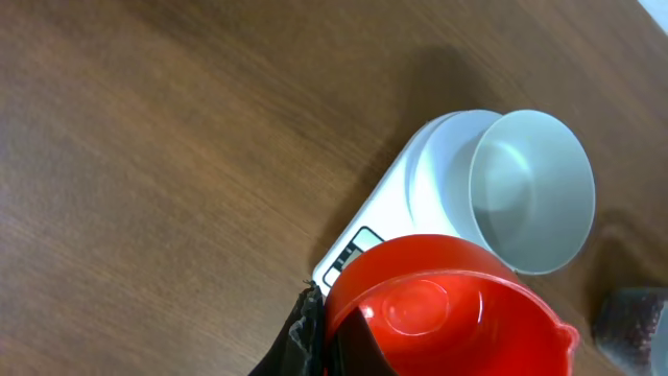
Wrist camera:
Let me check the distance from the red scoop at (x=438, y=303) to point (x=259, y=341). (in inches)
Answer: 7.9 inches
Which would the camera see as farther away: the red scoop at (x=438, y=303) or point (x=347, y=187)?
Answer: point (x=347, y=187)
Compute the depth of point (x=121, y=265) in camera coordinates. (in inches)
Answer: 9.3 inches
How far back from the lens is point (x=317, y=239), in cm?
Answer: 28.0 centimetres
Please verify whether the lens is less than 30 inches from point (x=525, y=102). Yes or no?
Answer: yes
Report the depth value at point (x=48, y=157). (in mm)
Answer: 226 millimetres
